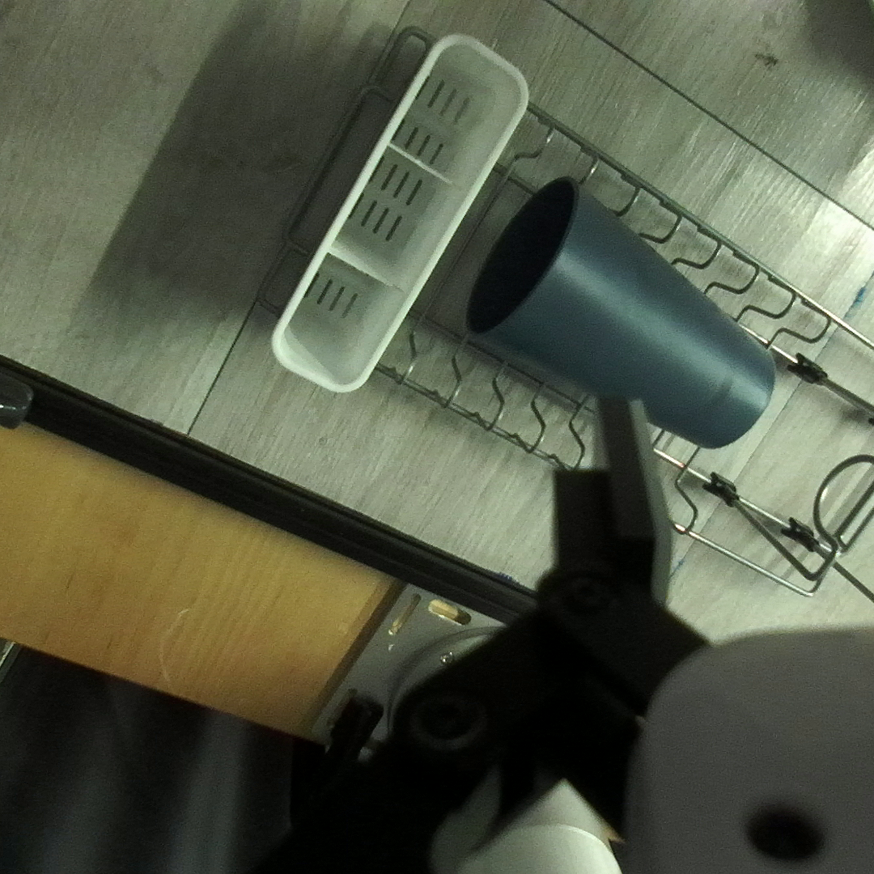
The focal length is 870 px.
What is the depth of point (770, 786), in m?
0.069
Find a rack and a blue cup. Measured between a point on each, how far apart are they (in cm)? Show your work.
Rack: at (532, 411), depth ≈ 51.2 cm
Blue cup: at (586, 304), depth ≈ 39.6 cm
Gap in the image plane ≈ 5.2 cm
Depth gap = 51.2 - 39.6 = 11.6 cm
Distance = sqrt(gap in the image plane^2 + depth gap^2) = sqrt(5.2^2 + 11.6^2) = 12.7 cm
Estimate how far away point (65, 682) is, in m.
0.554
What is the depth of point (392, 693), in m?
0.557
